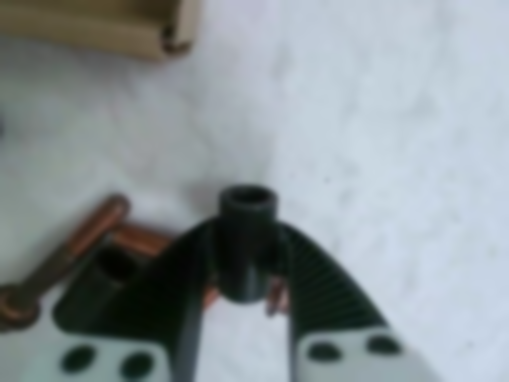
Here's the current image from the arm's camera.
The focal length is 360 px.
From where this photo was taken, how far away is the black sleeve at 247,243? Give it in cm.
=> 11.4
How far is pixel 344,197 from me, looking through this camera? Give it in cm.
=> 13.2
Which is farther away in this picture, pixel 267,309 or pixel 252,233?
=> pixel 267,309
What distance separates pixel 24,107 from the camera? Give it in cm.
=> 12.2
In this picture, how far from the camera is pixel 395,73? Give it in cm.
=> 11.7
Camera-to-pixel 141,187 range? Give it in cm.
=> 13.2
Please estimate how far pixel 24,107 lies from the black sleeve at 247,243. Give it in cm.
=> 8.9
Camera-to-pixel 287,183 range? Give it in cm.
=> 13.1
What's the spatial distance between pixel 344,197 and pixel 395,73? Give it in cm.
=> 4.5
